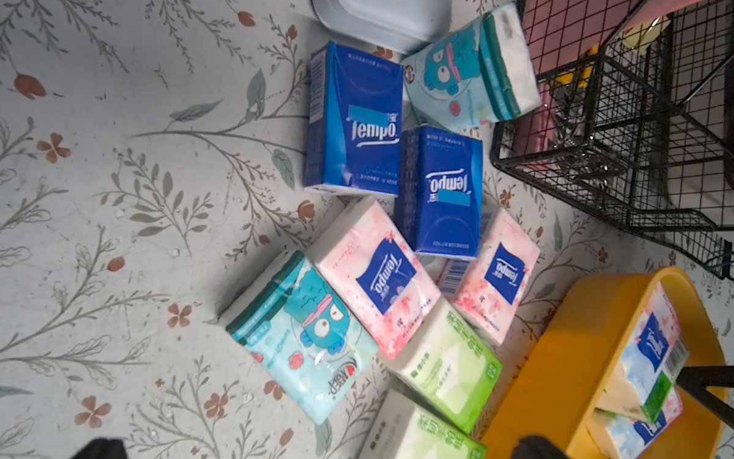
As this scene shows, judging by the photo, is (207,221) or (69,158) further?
(207,221)

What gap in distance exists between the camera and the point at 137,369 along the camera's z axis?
0.186 meters

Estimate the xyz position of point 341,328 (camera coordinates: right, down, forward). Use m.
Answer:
(-0.015, 0.049, 0.218)

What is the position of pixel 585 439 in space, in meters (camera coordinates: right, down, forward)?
(0.183, 0.167, 0.381)

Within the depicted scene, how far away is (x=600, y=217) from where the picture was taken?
40.2 cm

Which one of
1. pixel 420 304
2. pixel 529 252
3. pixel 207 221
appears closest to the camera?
pixel 207 221

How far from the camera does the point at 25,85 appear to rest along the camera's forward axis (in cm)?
16.0

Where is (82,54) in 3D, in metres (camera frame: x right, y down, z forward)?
(-0.132, -0.076, 0.173)

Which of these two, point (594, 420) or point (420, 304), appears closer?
point (420, 304)

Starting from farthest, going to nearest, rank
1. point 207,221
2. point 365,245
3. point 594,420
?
point 594,420 > point 365,245 > point 207,221

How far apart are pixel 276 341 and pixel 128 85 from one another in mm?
138

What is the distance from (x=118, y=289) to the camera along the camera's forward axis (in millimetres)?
181

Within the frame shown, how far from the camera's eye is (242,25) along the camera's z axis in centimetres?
21.6

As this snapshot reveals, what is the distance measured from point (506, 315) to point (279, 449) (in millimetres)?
167

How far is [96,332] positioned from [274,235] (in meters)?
0.099

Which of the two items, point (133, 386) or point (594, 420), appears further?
point (594, 420)

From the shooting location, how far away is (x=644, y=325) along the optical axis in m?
0.322

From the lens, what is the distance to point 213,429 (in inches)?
8.14

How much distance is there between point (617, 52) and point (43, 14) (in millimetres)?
466

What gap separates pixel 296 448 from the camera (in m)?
0.234

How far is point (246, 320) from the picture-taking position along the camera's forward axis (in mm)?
192

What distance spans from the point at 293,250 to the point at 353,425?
0.115 m

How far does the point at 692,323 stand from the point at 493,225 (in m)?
0.211
